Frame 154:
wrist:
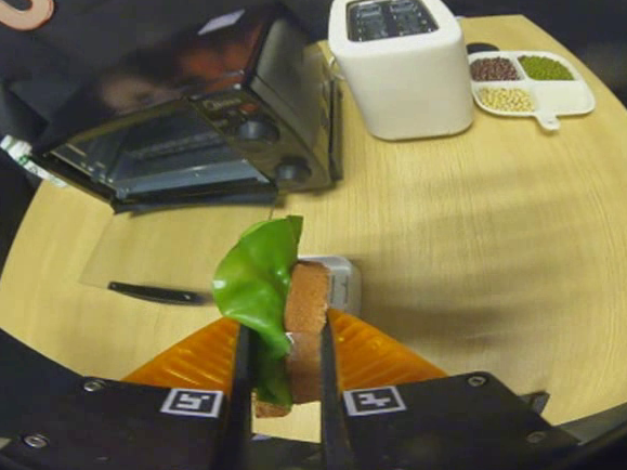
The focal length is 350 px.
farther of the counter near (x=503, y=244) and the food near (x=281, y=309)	The counter
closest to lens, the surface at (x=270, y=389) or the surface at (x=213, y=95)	The surface at (x=270, y=389)
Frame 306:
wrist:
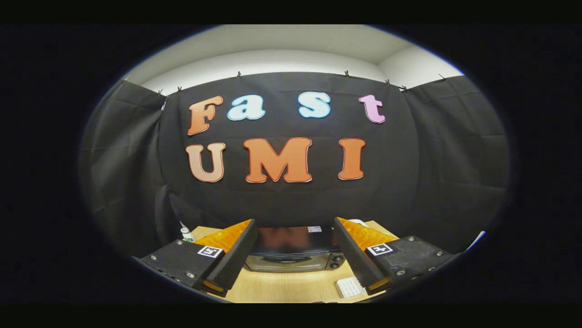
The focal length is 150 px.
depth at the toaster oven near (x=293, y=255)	400 mm
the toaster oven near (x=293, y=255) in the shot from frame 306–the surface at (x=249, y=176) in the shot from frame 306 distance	572 mm
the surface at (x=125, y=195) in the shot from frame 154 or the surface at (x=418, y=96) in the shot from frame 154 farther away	The surface at (x=125, y=195) in the shot from frame 154
